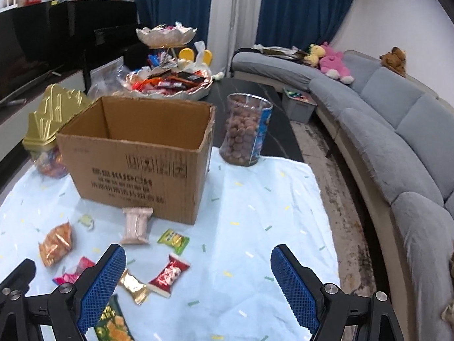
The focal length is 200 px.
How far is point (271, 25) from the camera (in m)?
1.763
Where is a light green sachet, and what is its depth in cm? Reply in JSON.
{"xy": [174, 240], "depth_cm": 29.7}
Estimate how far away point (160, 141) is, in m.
0.397
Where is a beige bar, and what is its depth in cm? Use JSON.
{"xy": [137, 225], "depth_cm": 29.5}
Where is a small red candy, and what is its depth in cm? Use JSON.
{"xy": [169, 276], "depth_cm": 25.4}
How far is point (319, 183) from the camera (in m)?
1.018
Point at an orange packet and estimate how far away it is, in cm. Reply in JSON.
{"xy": [56, 244], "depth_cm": 25.2}
